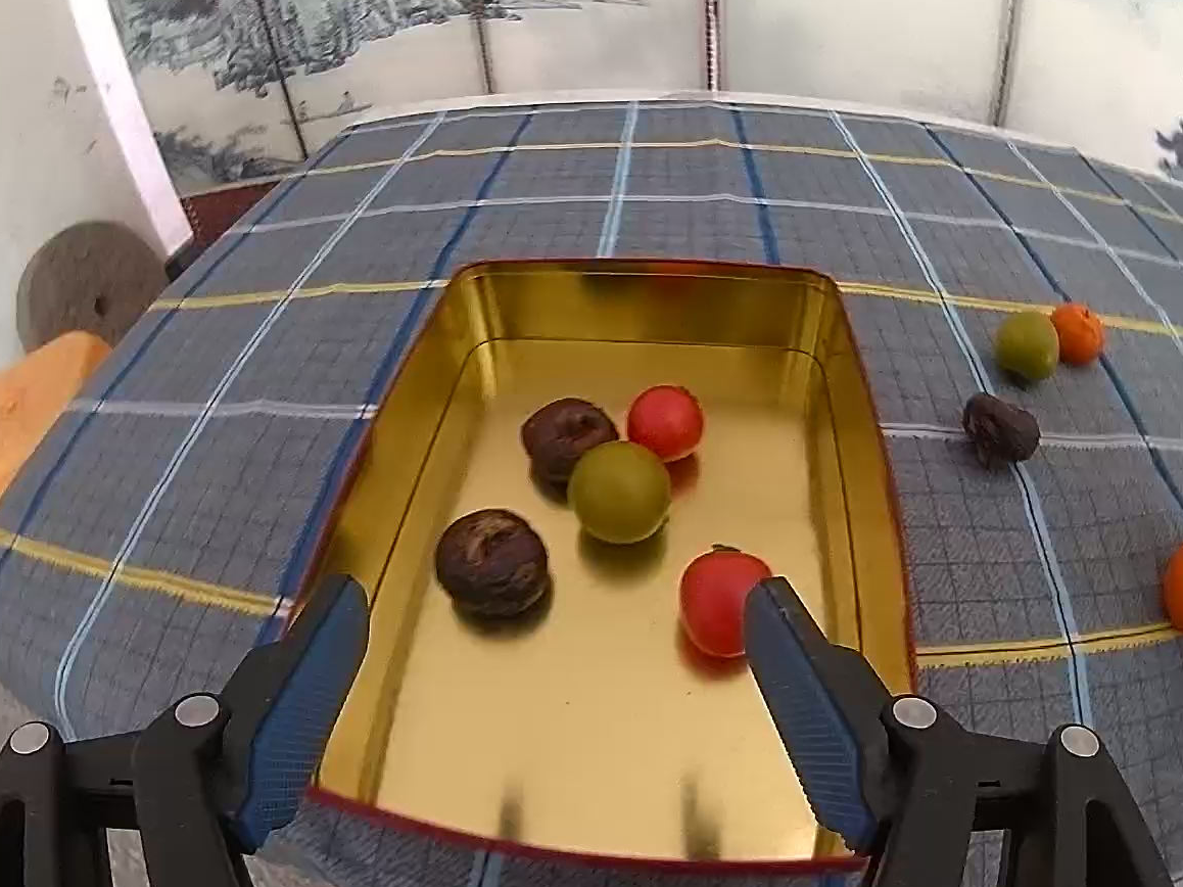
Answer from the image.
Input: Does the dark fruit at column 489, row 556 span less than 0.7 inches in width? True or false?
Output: false
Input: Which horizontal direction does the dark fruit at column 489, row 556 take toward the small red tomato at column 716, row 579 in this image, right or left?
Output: right
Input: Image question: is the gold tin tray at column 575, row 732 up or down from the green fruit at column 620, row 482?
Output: down
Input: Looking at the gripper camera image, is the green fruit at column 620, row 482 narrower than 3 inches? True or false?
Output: true
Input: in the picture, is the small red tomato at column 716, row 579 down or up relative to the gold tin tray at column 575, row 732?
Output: up
